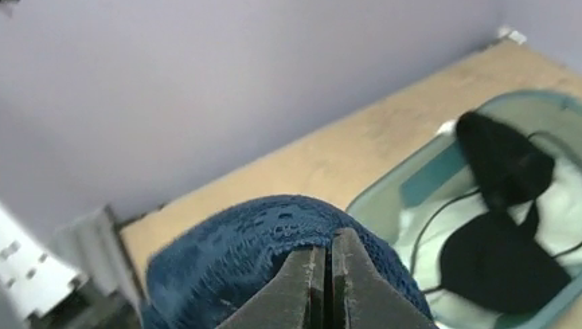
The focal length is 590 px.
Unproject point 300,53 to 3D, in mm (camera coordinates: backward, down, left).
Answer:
(-872, -165, -16)

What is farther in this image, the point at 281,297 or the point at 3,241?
the point at 3,241

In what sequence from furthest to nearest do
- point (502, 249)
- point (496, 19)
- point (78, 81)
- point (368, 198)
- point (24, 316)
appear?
point (496, 19) → point (78, 81) → point (368, 198) → point (502, 249) → point (24, 316)

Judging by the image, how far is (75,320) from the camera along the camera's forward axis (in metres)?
0.536

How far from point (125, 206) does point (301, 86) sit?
317mm

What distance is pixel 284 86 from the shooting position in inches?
34.99

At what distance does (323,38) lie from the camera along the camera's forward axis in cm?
87.7

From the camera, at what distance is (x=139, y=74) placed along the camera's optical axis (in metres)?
0.780

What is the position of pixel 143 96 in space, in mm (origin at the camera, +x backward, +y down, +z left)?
(-797, -91, 195)

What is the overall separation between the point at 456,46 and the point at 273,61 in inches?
13.82

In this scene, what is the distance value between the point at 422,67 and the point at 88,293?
26.43 inches

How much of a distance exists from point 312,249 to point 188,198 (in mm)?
746

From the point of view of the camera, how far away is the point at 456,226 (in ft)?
2.143

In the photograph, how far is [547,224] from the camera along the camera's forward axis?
2.107 ft

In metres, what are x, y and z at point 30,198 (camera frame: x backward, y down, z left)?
(-0.801, 0.045, 0.345)

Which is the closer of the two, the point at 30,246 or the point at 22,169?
the point at 30,246

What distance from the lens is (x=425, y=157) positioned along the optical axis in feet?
2.272

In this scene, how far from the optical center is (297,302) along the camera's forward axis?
9.4 cm

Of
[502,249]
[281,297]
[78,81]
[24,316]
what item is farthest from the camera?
[78,81]

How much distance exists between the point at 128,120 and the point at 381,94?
416 millimetres

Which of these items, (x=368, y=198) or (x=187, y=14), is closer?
(x=368, y=198)

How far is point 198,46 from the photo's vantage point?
0.797m

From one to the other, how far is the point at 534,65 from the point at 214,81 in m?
0.506
